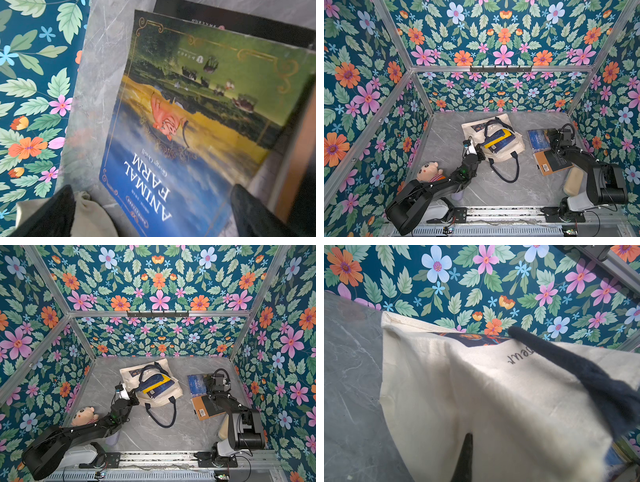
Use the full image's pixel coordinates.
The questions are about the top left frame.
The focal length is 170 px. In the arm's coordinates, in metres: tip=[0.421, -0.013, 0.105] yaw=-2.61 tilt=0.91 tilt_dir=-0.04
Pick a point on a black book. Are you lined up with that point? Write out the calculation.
Black book: at (237, 20)
Spot straight below the gripper: (197, 167)
Offset right in the image ≈ 0.019 m
Offset up in the image ≈ 0.107 m
Image right, in the arm's axes = (cos(yaw), sin(yaw)) = (cos(-2.61), sin(-2.61)) = (-0.862, -0.507)
Image up, in the arm's axes = (-sin(yaw), cos(yaw)) = (0.507, -0.862)
Move = offset right × image right + offset up × image up = 0.019 × (-0.862, -0.507) + 0.107 × (0.507, -0.862) = (0.038, -0.102) m
Goal = tip + move = (0.421, -0.013) + (0.038, -0.102) = (0.459, -0.115) m
Distance to move = √(0.038² + (-0.102)²) = 0.109 m
Lined up (within 0.02 m)? 0.109 ≥ 0.02, so no
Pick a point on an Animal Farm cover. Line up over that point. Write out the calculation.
Animal Farm cover: at (198, 121)
Spot straight below the gripper: (197, 167)
Offset right in the image ≈ 0.001 m
Offset up in the image ≈ 0.034 m
Image right, in the arm's axes = (cos(yaw), sin(yaw)) = (cos(-2.61), sin(-2.61)) = (-0.862, -0.507)
Image up, in the arm's axes = (-sin(yaw), cos(yaw)) = (0.507, -0.862)
Move = offset right × image right + offset up × image up = 0.001 × (-0.862, -0.507) + 0.034 × (0.507, -0.862) = (0.016, -0.030) m
Goal = tip + move = (0.421, -0.013) + (0.016, -0.030) = (0.437, -0.043) m
Distance to move = √(0.016² + (-0.030)²) = 0.034 m
Lined up before moving (within 0.02 m)? 0.034 ≥ 0.02, so no
